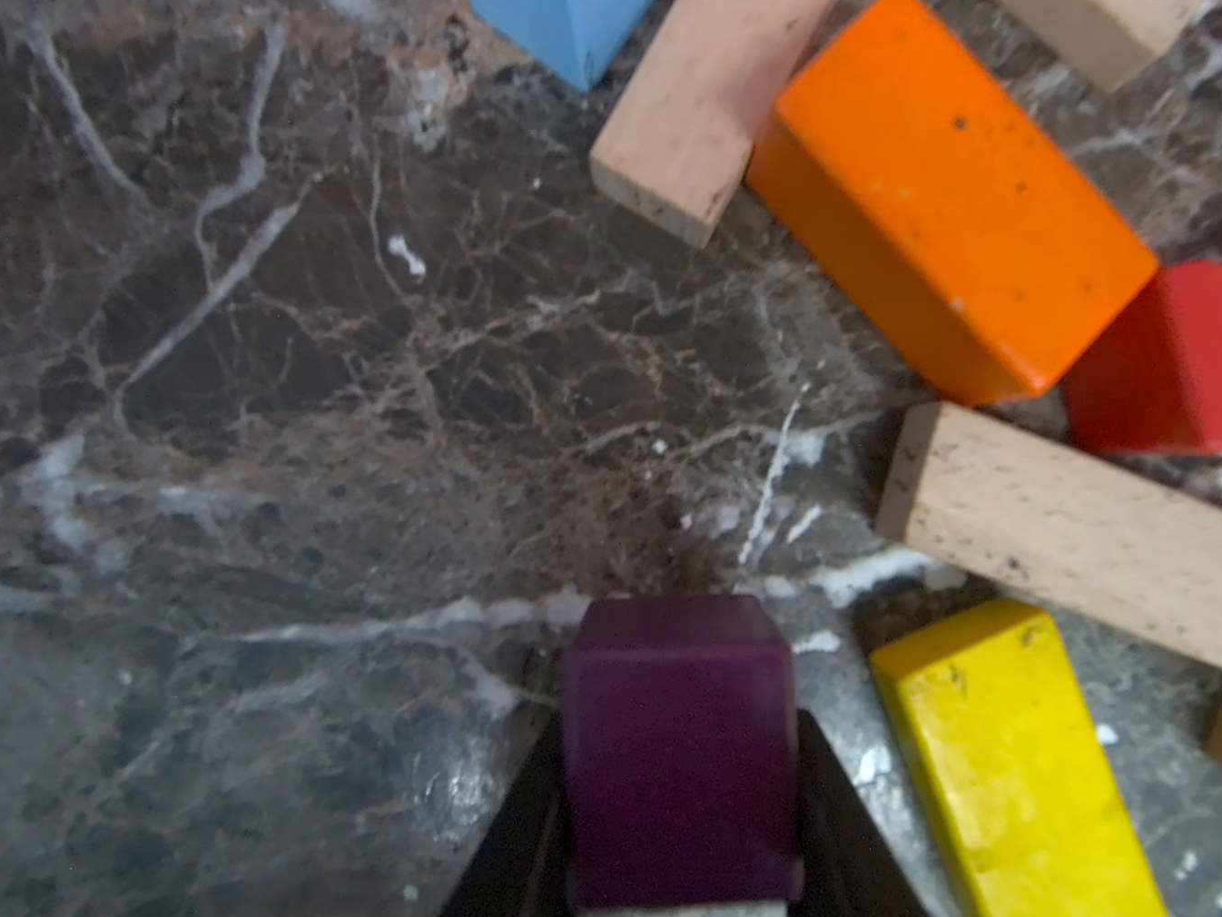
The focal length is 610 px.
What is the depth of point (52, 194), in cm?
11.5
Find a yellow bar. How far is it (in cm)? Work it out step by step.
Position in the image: (1022, 792)
Edge pixels: (935, 836), (1110, 768)
Span in pixels = sqrt((1110 - 935)^2 + (836 - 768)^2) = 188 px
Physical span ≈ 3.1 cm
Depth = focal length * physical span / span in pixels = 610 * 3.1 / 188 = 10.1 cm
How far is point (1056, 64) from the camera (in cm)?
12.7
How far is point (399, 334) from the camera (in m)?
0.116
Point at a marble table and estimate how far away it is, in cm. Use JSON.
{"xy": [248, 433], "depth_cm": 11.3}
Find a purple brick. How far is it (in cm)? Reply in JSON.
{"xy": [678, 716], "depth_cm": 7.7}
